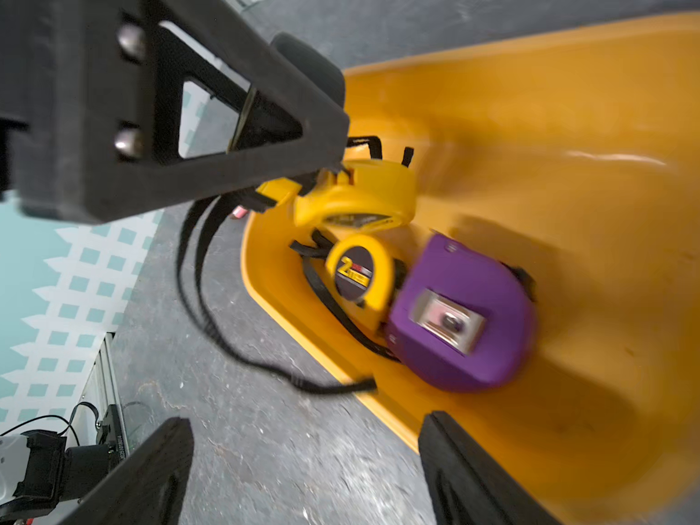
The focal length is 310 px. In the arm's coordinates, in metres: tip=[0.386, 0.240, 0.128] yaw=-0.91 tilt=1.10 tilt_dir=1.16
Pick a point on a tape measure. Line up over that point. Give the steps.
Tape measure: pixel (365, 271)
Going straight down, the gripper lands at: (401, 434)
Offset right in the image ≈ -0.028 m
Offset up in the image ≈ 0.090 m
Image right, in the arm's axes = (cos(yaw), sin(yaw)) = (cos(-0.91), sin(-0.91)) = (0.614, -0.790)
Image up, in the arm's axes = (-sin(yaw), cos(yaw)) = (0.790, 0.614)
Move = offset right · image right + offset up · image up = -0.028 · (0.614, -0.790) + 0.090 · (0.790, 0.614) = (0.054, 0.077) m
Goal = tip + move = (0.386, 0.240) + (0.054, 0.077) = (0.440, 0.317) m
Distance to move = √(0.054² + 0.077²) = 0.094 m
Already lined up (within 0.02 m)? 0.094 ≥ 0.02, so no
